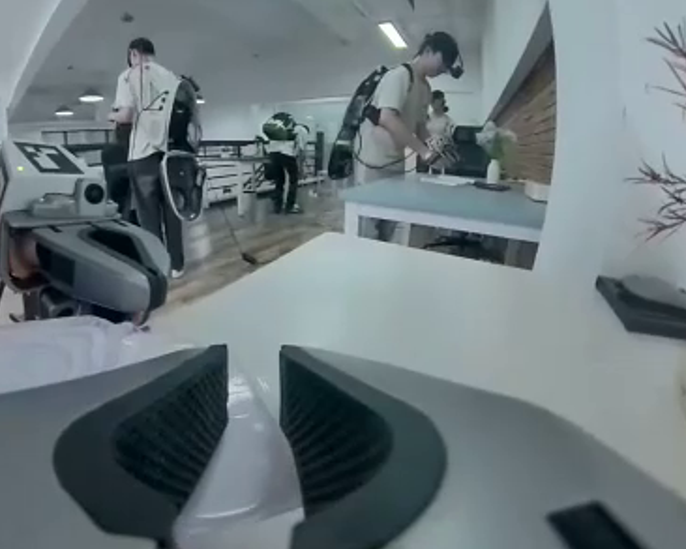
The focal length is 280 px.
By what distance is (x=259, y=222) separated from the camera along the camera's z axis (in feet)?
11.05

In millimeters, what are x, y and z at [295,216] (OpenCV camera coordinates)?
(-612, -761, 3692)

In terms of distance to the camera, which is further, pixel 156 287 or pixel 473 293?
pixel 473 293

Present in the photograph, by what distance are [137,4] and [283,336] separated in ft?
15.24

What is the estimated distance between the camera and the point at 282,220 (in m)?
3.52

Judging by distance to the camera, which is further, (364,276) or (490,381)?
(364,276)

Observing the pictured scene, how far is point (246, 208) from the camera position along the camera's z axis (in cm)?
356.8

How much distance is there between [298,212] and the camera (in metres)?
3.86

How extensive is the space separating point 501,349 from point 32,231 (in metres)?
0.36

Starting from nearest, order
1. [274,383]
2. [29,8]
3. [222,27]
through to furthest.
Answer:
[274,383], [29,8], [222,27]

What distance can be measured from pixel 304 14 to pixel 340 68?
3.527 feet

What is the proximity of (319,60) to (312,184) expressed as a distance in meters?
2.17

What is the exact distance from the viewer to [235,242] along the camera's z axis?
2.71m

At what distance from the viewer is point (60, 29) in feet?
3.60

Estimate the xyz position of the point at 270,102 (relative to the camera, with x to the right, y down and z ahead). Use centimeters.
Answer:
(-109.7, -291.5, 416.0)

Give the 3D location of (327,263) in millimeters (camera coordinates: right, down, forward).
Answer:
(-20, -14, 367)

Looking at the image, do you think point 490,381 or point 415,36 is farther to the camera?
point 415,36

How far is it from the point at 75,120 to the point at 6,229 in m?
5.94

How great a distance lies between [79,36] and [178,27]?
1.64 m

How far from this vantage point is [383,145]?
1550 mm

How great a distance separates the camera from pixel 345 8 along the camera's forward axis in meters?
3.12

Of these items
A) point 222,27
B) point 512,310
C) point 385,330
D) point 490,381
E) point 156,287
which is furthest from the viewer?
point 222,27

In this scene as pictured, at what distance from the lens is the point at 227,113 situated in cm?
411.7
